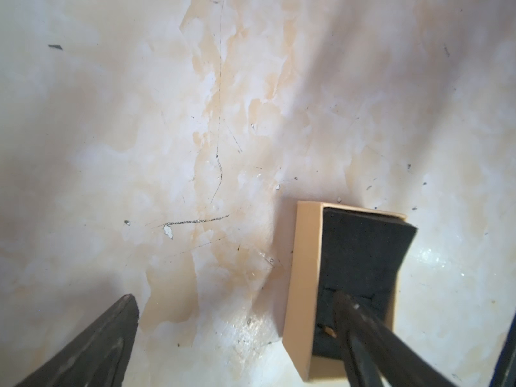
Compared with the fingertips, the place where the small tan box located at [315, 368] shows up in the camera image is lower.
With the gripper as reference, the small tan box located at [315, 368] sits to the right.
